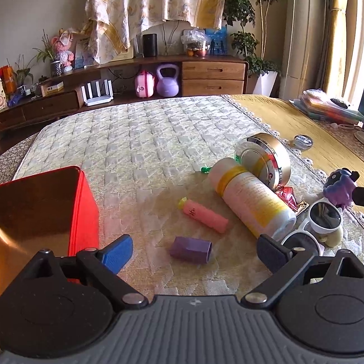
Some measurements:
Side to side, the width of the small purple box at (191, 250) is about 23 millimeters.
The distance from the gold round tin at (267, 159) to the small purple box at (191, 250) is 126 millimeters.
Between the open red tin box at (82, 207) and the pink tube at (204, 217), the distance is 124 millimeters.
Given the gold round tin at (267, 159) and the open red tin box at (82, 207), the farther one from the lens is the gold round tin.
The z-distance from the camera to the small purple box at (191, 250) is 185 millimeters.
